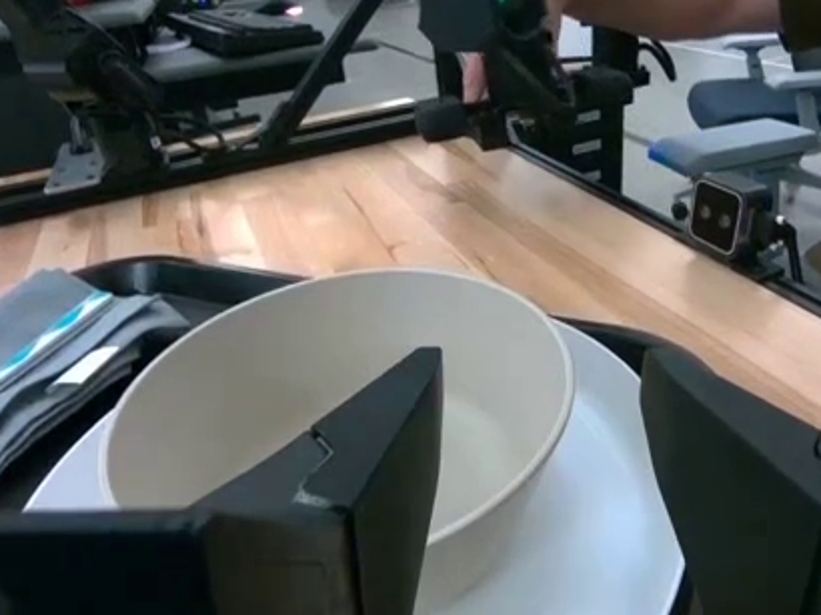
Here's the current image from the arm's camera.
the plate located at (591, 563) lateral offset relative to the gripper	31 millimetres to the right
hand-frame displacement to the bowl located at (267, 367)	116 millimetres to the left, then 99 millimetres down, then 180 millimetres forward
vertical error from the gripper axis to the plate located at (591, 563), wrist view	137 millimetres down
